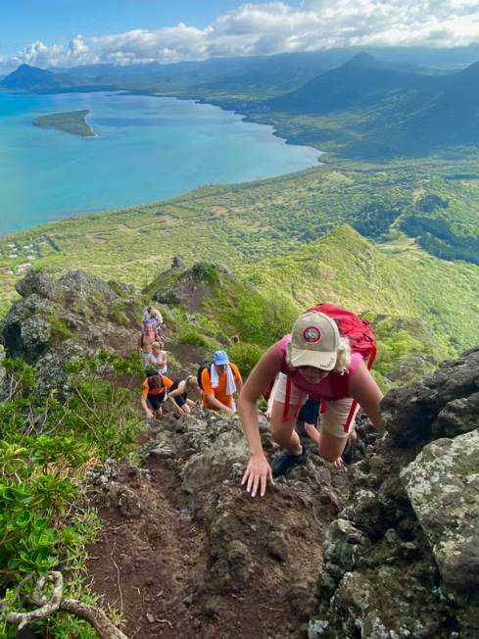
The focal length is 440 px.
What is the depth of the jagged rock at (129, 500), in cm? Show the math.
Edge pixels: (128, 488), (128, 518)
Actual size ~ 32.8 cm
Size in the image = 518 - 488 = 30 px
Distance = focal length * actual size / size in the image = 440 * 32.8 / 30 = 481.1 cm
